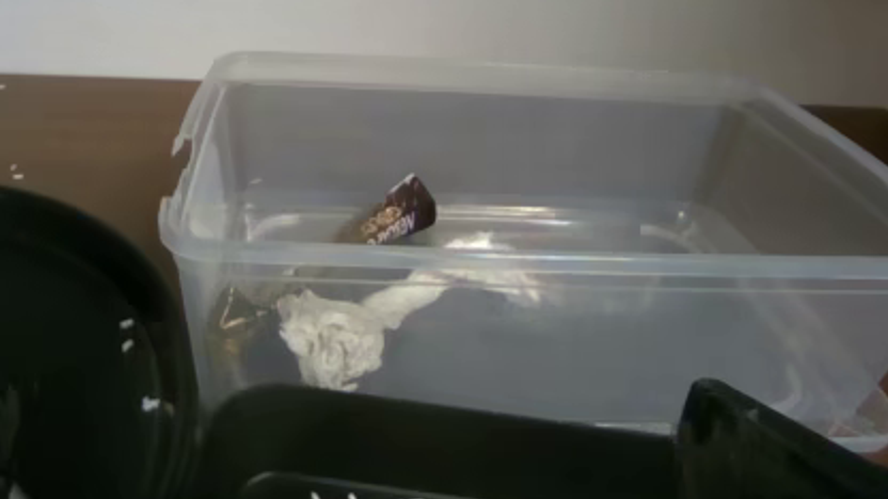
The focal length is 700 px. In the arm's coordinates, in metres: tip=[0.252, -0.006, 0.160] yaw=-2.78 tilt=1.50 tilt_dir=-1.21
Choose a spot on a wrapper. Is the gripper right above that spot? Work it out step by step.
Wrapper: at (391, 212)
Where the gripper would land: below the image
Offset right in the image: about 0.031 m
Offset up in the image: about 0.266 m
Image right, in the arm's axes = (cos(yaw), sin(yaw)) = (cos(-2.78), sin(-2.78)) = (-0.935, -0.354)
Image up, in the arm's axes = (-sin(yaw), cos(yaw)) = (0.354, -0.935)
Move = offset right * image right + offset up * image up = 0.031 * (-0.935, -0.354) + 0.266 * (0.354, -0.935) = (0.065, -0.260) m
Goal = tip + move = (0.252, -0.006) + (0.065, -0.260) = (0.317, -0.266) m
Distance to move = sqrt(0.065^2 + (-0.260)^2) = 0.268 m
Lined up (within 0.02 m)? 0.268 >= 0.02, so no
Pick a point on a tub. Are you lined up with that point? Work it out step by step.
Tub: at (583, 203)
Where the gripper would land: below the image
Offset right in the image: about 0.163 m
Offset up in the image: about 0.322 m
Image right, in the arm's axes = (cos(yaw), sin(yaw)) = (cos(-2.78), sin(-2.78)) = (-0.935, -0.354)
Image up, in the arm's axes = (-sin(yaw), cos(yaw)) = (0.354, -0.935)
Move = offset right * image right + offset up * image up = 0.163 * (-0.935, -0.354) + 0.322 * (0.354, -0.935) = (-0.038, -0.359) m
Goal = tip + move = (0.252, -0.006) + (-0.038, -0.359) = (0.214, -0.365) m
Distance to move = sqrt((-0.038)^2 + (-0.359)^2) = 0.361 m
Lined up (within 0.02 m)? 0.361 >= 0.02, so no
